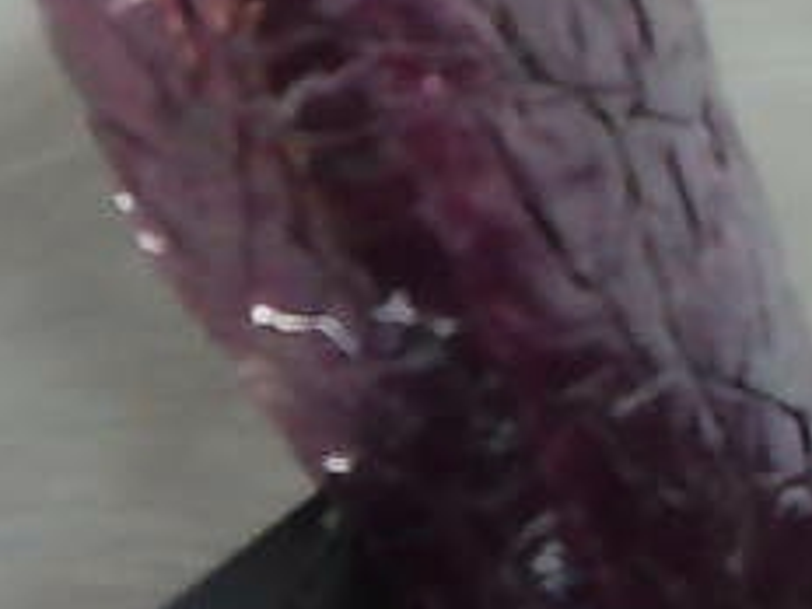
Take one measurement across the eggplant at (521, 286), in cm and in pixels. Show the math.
Actual size ≈ 3.8 cm
Edge pixels: (258, 395), (756, 190)
Size in the image = √((756 − 258)² + (395 − 190)²) = 539 px
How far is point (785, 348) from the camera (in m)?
0.115
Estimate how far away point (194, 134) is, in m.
0.099
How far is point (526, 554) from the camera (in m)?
0.108
